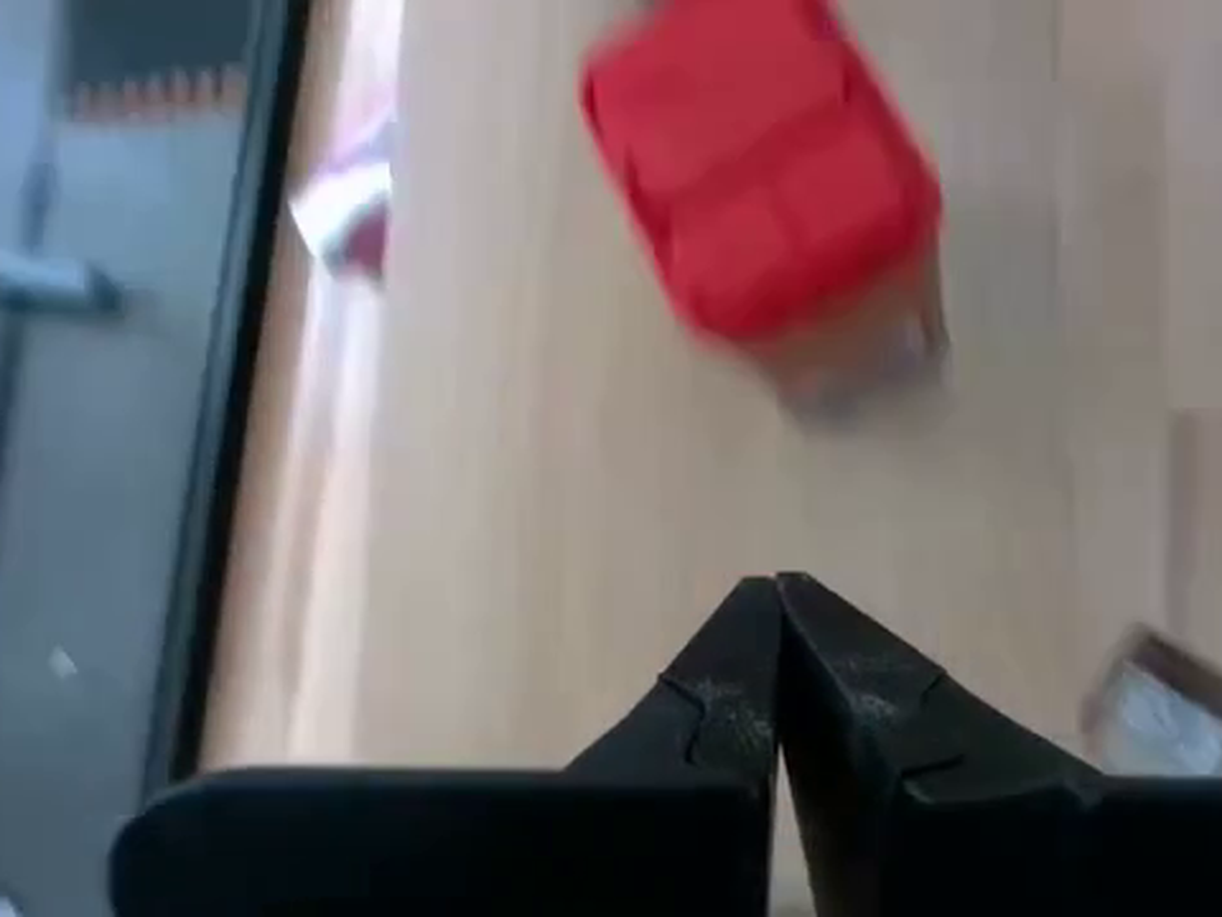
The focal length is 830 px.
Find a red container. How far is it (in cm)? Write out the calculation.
Pixel: (759, 166)
Endpoints: (649, 249), (903, 130)
Apparent size = √((903 - 649)² + (249 - 130)²) = 280 px
Physical size ≈ 4.6 cm
Distance = focal length · physical size / apparent size = 830 · 4.6 / 280 = 13.6 cm
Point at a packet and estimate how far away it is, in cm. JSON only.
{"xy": [1205, 717], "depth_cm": 30.2}
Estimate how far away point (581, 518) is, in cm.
22.7
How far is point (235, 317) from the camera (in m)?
0.450
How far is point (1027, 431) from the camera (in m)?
0.336
